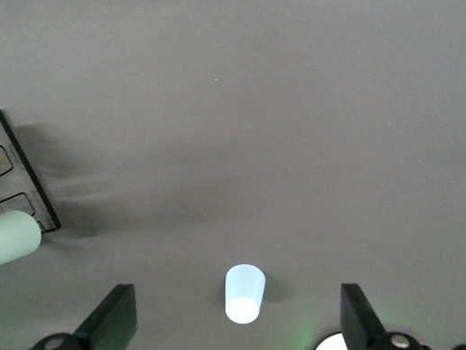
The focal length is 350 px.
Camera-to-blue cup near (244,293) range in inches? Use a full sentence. From the viewpoint of this photo, the blue cup near (244,293) is 23.4 inches away.
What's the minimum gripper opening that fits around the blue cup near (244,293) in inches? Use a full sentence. The blue cup near (244,293) measures 2.8 inches across.
